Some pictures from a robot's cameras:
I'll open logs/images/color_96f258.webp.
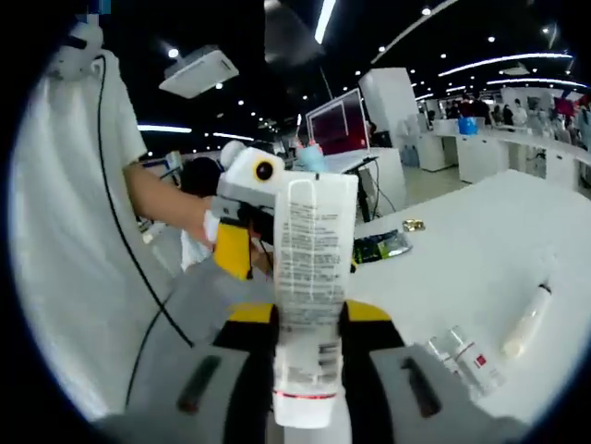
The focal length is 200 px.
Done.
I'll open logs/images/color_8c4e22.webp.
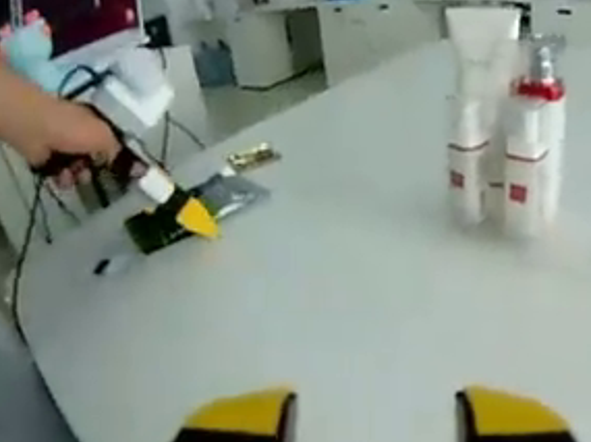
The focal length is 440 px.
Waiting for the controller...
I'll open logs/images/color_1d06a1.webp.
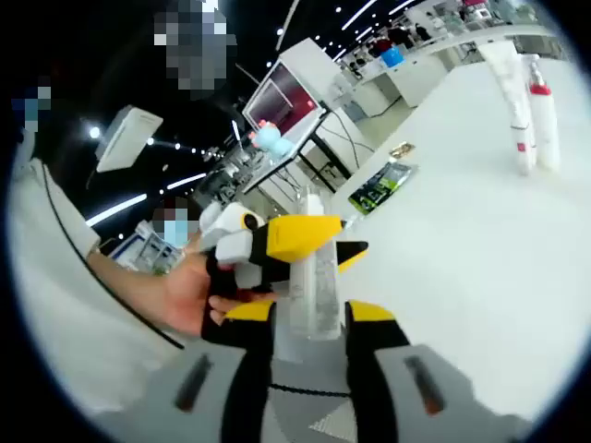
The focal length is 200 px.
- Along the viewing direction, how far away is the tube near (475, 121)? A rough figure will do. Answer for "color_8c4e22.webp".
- 0.3 m
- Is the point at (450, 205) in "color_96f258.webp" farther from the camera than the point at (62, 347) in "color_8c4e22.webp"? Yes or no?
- Yes
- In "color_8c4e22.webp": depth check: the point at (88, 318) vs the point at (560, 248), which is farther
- The point at (88, 318)
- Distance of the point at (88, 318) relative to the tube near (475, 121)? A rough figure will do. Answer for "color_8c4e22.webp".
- 0.4 m
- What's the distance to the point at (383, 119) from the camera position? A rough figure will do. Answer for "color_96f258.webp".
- 3.8 m
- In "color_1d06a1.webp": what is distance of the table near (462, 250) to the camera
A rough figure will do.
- 0.2 m
